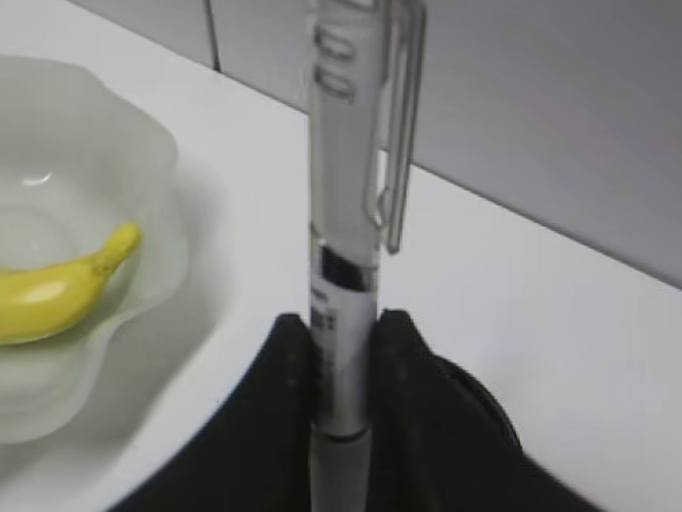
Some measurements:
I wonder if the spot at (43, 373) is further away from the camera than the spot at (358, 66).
yes
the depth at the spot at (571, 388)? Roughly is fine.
32 centimeters
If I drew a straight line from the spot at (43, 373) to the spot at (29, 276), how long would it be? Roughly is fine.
5 centimeters
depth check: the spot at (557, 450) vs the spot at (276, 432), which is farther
the spot at (557, 450)
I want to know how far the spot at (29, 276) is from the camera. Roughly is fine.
33 centimeters
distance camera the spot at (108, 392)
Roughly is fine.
31 centimeters
